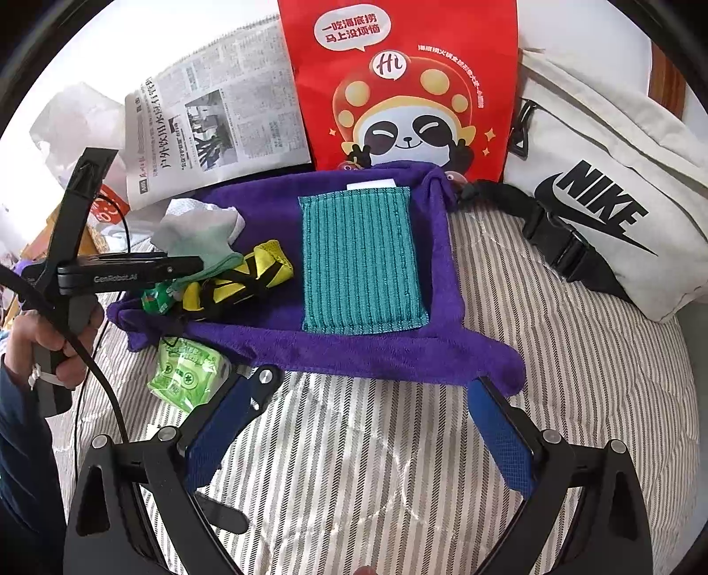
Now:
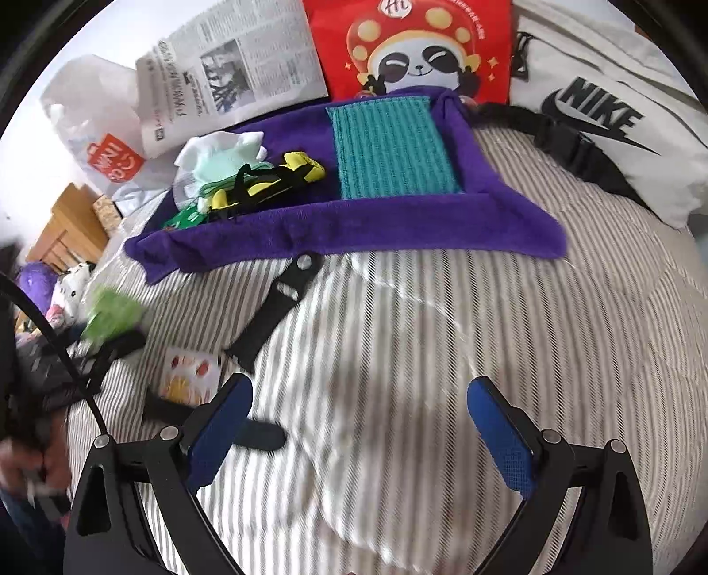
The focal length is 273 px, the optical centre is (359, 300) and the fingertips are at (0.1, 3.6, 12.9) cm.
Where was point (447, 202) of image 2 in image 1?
[400, 343]
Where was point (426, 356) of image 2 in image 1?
[364, 482]
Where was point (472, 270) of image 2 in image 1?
[420, 404]
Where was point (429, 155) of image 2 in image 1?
[397, 272]
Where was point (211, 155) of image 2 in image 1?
[185, 234]
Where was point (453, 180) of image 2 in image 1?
[417, 304]
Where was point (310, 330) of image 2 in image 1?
[268, 443]
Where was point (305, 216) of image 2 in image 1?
[266, 341]
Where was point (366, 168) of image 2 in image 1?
[330, 282]
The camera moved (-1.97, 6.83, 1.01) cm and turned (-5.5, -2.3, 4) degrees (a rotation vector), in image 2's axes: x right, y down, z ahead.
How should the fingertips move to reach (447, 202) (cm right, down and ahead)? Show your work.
Match in image 1: (400, 343)
Lens distortion: too large to triangulate
Estimated depth ≈ 14.7 cm
Right of the camera ≈ 5.1 cm
Down from the camera ≈ -5.8 cm
Offset = (right, down, depth) − fingertips = (5.1, -5.8, 14.7) − (0.1, 3.6, 12.9) = (5.0, -9.4, 1.8) cm
If I closed now, would that point be between the fingertips? no
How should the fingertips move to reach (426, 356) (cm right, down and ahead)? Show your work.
Match in image 1: (364, 482)
Lens distortion: too large to triangulate
Estimated depth ≈ 14.3 cm
Right of the camera = (x − centre x) × depth / focal length = (426 − 359) × 14.3 / 273 = 3.5 cm
Down from the camera = (y − centre y) × depth / focal length = (356 − 300) × 14.3 / 273 = 2.9 cm
Offset = (right, down, depth) − fingertips = (3.5, 2.9, 14.3) − (0.1, 3.6, 12.9) = (3.4, -0.7, 1.4) cm
If I closed now, would that point be between the fingertips? maybe
